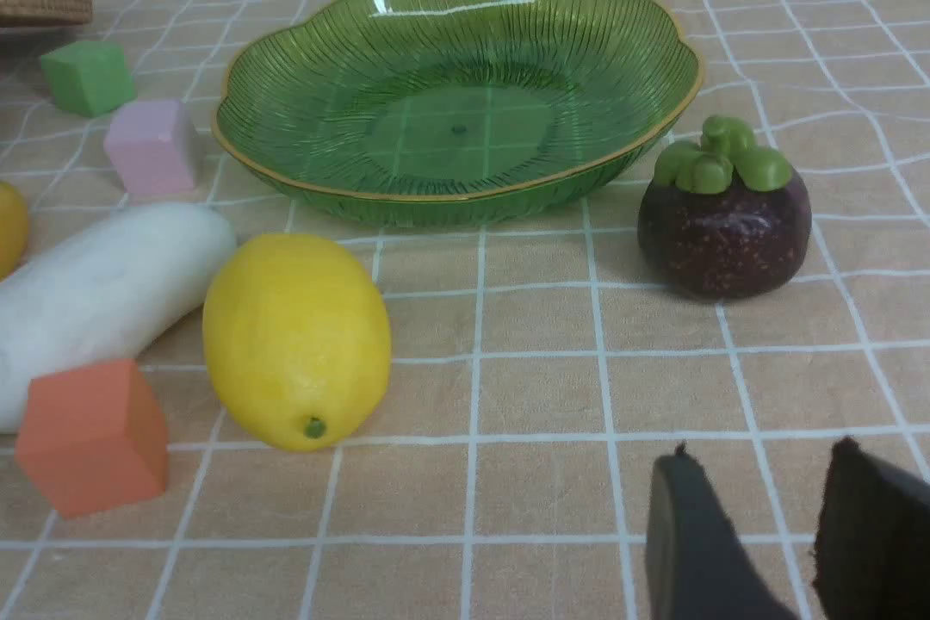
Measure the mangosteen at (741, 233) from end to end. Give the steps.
True span: about 6.7 cm
Opposite edges: (656, 159), (791, 277)
Span in pixels = sqrt((791 - 656)^2 + (277 - 159)^2) = 179 px
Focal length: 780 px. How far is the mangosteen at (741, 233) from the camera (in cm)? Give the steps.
Distance from the camera = focal length * true span / span in pixels = 780 * 6.7 / 179 = 29.2 cm
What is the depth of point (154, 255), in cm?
30.5
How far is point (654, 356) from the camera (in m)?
0.295
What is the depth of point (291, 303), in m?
0.244
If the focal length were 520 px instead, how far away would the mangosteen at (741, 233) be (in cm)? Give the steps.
Distance from the camera = focal length * true span / span in pixels = 520 * 6.7 / 179 = 19.5 cm
